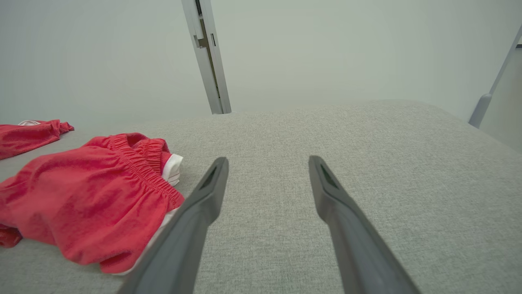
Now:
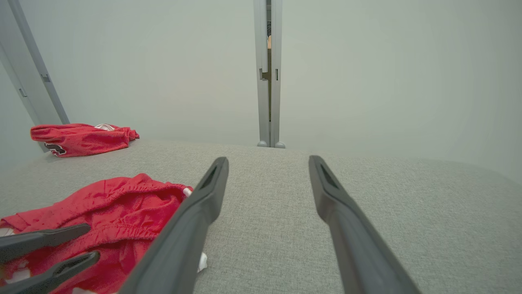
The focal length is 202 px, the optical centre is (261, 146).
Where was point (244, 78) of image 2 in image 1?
[179, 46]
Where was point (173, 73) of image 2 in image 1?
[100, 53]
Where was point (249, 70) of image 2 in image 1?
[184, 40]
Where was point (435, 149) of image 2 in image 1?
[374, 90]
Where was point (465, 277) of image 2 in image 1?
[380, 181]
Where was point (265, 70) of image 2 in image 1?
[200, 36]
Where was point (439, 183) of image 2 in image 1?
[365, 113]
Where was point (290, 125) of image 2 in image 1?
[238, 89]
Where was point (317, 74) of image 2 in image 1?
[253, 32]
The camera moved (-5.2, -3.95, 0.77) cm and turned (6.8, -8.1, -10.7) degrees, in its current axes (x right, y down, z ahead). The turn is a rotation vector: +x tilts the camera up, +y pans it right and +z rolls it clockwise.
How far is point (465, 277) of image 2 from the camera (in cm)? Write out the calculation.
In image 1: (380, 181)
Lens distortion: too large to triangulate
Depth by eye ≈ 19.0 cm
